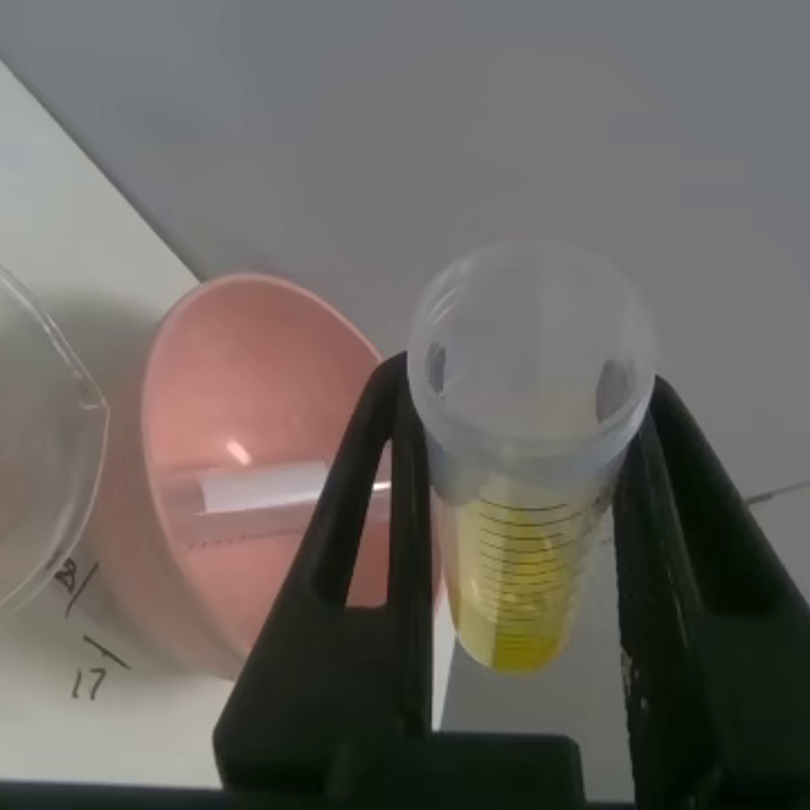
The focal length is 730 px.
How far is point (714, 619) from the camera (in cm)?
7.6
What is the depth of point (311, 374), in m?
0.30
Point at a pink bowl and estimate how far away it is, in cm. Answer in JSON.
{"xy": [259, 361], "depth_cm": 29.2}
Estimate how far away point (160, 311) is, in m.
0.32
